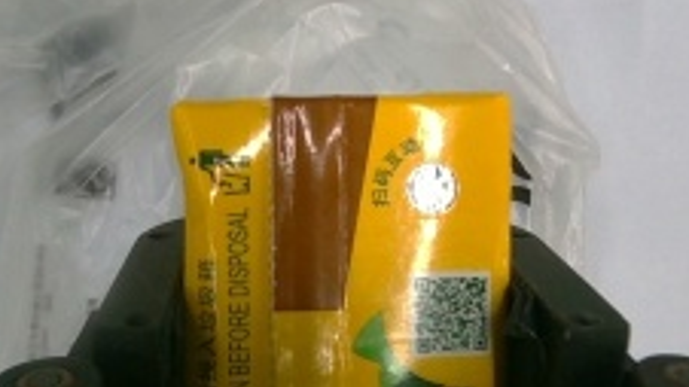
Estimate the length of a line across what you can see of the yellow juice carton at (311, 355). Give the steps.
True span ≈ 3.8 cm
Opposite edges: (190, 355), (495, 355)
Span in the image = 495 - 190 = 305 px
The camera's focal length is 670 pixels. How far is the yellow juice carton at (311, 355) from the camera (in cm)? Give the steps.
Distance = focal length * true span / span in the image = 670 * 3.8 / 305 = 8.3 cm
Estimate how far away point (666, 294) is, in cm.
26.8
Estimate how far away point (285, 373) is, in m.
0.080
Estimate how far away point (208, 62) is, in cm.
20.9
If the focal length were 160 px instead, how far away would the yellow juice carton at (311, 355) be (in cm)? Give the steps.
Distance = focal length * true span / span in the image = 160 * 3.8 / 305 = 2.0 cm
